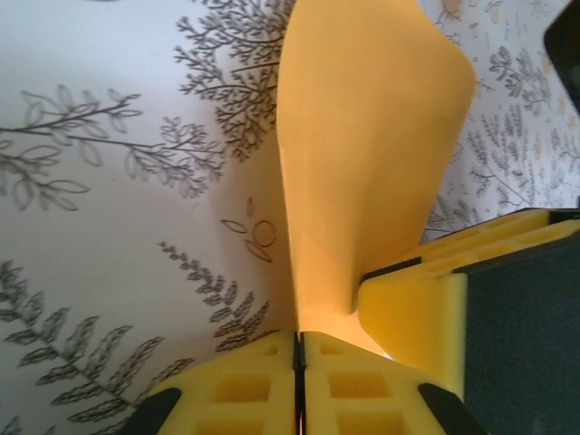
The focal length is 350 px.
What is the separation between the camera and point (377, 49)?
0.399 ft

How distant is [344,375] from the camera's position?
0.069m

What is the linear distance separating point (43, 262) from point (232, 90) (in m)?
0.057

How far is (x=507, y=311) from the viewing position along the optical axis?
0.257 feet

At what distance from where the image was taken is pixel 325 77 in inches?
4.21

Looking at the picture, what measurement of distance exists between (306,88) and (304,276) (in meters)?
0.055

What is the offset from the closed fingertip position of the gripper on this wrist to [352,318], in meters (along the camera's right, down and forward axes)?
(0.018, -0.001, 0.024)

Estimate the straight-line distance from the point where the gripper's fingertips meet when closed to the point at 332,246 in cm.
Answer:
3.3

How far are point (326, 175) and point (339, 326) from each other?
49 millimetres

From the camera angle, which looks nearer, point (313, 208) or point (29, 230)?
point (29, 230)

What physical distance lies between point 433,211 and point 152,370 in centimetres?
12.5

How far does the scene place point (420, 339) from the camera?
9.0cm

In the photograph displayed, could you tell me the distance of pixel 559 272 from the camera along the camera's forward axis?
0.074 meters

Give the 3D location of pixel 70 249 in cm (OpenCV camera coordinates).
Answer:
(-4.3, 0.6, 6.8)

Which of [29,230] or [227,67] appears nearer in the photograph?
[29,230]

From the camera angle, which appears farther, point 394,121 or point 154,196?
point 394,121

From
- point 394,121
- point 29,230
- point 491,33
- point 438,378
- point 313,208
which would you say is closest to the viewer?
point 29,230

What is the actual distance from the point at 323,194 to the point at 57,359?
0.077m

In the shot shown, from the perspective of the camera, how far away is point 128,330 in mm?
75

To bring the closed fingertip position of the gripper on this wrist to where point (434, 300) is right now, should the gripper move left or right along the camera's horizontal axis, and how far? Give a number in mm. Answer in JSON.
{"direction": "right", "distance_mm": 33}

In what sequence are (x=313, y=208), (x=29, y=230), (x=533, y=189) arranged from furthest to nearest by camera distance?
(x=533, y=189) → (x=313, y=208) → (x=29, y=230)

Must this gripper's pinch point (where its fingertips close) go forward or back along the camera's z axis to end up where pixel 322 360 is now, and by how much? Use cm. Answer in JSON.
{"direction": "back", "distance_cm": 2.1}

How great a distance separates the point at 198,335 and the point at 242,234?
27 millimetres

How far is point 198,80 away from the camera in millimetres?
84

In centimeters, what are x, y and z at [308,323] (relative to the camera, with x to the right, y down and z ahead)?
(0.5, 3.1, 10.3)

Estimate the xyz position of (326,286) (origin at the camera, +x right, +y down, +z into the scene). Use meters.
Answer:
(0.010, 0.021, 0.109)

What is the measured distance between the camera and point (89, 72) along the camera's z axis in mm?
70
